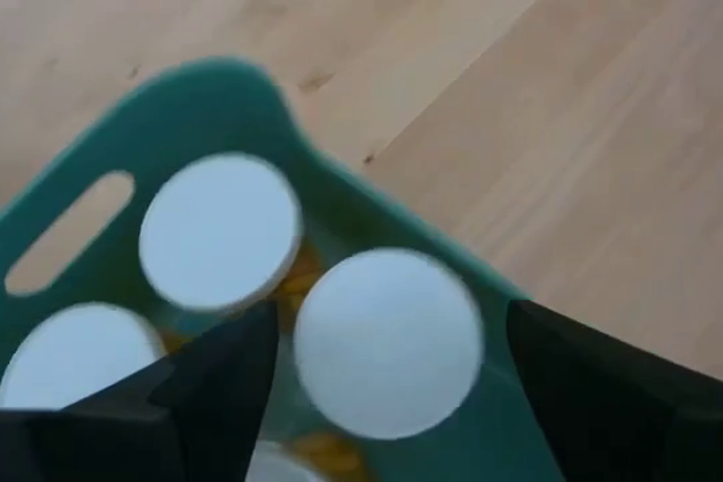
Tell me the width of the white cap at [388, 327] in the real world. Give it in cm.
~4.3 cm
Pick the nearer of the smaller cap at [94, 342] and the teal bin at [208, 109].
The smaller cap
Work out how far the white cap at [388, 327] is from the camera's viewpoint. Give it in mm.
~100 mm
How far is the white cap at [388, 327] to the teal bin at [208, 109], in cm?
~8.2 cm
